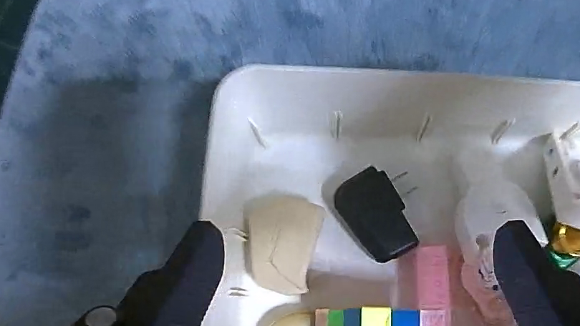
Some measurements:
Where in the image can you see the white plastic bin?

(228, 128)

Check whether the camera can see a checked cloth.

No

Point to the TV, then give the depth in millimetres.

No TV in this image

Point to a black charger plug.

(375, 209)

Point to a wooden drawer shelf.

Not visible

